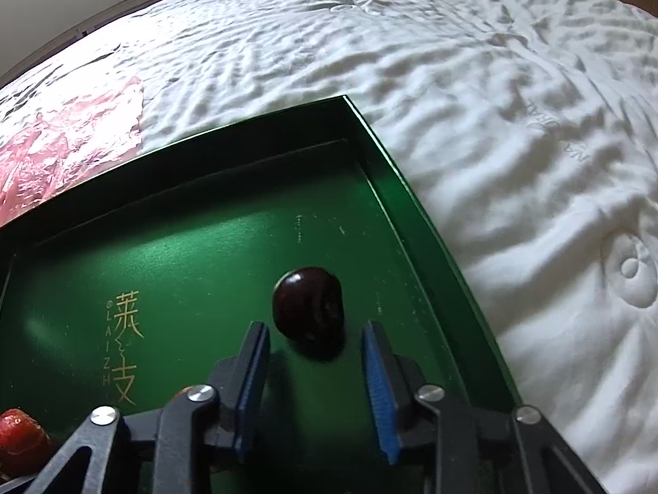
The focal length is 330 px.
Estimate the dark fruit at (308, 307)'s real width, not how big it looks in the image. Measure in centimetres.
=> 2.8 cm.
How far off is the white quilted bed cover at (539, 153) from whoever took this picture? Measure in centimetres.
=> 16.8 cm.
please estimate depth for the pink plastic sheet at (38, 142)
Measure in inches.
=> 11.0 in.
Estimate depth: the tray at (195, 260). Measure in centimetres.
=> 16.7 cm.
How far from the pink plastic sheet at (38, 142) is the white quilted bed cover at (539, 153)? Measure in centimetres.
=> 49.0 cm.
